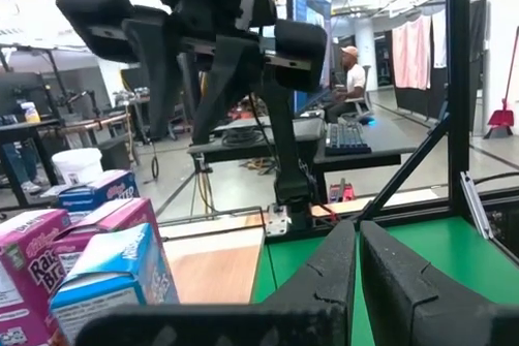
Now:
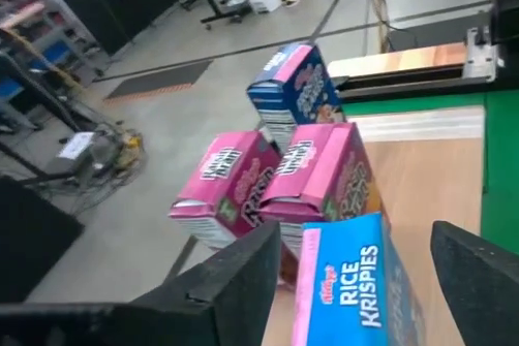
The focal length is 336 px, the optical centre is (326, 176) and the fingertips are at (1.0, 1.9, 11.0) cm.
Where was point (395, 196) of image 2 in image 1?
[189, 285]
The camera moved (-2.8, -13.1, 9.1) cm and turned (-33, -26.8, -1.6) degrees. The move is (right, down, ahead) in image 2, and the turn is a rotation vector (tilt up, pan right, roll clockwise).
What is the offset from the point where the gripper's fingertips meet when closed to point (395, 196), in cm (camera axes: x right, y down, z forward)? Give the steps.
Match in image 1: (189, 285)
Lens distortion: small
Corrected for the turn = (189, 285) rotated by (33, 26.8, 1.6) degrees = (358, 80)
Shift in y = 80 - 196 = -116 px
Pixels from centre = 80 - 176 = -96 px
Depth = (focal length * move down - pixels from centre * move ahead) / shift = (336 * (-13.1) - (-96) * 9.1) / (-116) = (-4401.6 - (-873.6)) / (-116) = -3528 / (-116) = 30.4 cm
Right of the camera = (x - centre x) * depth / focal length = (395 - 326) * 30.4 / 336 = 6.2 cm
Down from the camera = (y - centre y) * depth / focal length = (196 - 176) * 30.4 / 336 = 1.8 cm
Offset = (right, down, depth) - fingertips = (6.2, 1.8, 30.4) - (1.0, 1.9, 11.0) = (5.2, -0.1, 19.4) cm
Would the fingertips close on that exact spot? no
